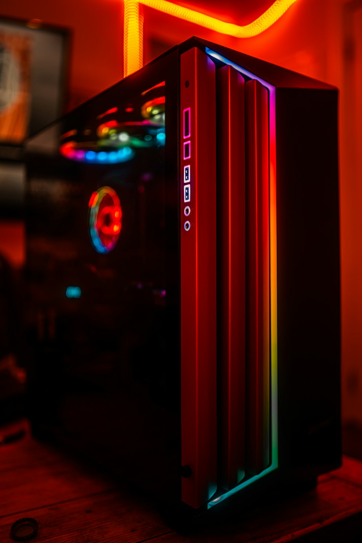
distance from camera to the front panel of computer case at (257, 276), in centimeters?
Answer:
58.1
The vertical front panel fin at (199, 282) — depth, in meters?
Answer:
0.544
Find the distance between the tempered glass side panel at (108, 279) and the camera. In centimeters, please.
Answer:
69.9
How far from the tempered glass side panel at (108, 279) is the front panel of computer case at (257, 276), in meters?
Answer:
0.197
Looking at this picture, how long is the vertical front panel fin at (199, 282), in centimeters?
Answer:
41.2
